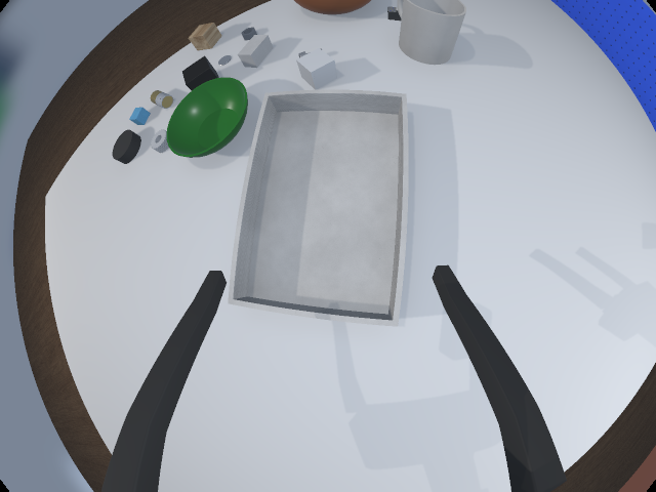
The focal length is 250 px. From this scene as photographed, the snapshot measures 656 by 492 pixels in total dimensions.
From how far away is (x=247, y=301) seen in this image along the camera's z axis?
24.0cm

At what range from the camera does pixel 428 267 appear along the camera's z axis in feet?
0.850

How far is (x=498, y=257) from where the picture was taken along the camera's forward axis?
249 mm

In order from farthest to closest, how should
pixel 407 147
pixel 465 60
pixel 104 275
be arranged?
pixel 104 275, pixel 465 60, pixel 407 147

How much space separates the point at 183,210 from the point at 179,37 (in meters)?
2.302

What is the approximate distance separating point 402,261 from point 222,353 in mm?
240

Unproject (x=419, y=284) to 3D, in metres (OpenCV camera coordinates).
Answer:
(0.100, 0.042, 0.258)

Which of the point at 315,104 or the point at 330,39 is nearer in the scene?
the point at 315,104

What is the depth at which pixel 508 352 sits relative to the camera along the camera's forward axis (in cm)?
23.3

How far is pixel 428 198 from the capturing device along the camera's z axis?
0.876ft

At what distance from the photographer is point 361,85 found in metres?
0.294

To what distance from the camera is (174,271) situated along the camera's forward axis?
11.70 inches

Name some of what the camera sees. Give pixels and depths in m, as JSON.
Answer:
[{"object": "gear", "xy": [157, 142], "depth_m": 0.308}, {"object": "cube", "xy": [199, 73], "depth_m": 0.282}, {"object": "block", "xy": [317, 69], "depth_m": 0.264}, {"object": "coin", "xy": [224, 59], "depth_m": 0.332}, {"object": "tray", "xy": [325, 207], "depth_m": 0.277}, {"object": "bowl", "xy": [207, 118], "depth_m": 0.314}]

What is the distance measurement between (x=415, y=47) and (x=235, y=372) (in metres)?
0.506

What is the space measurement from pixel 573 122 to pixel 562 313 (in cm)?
32.7

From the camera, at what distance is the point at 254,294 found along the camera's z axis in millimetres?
276

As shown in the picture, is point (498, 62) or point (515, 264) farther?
point (498, 62)

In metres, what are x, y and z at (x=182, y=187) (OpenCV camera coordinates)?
(-0.207, -0.084, 0.310)
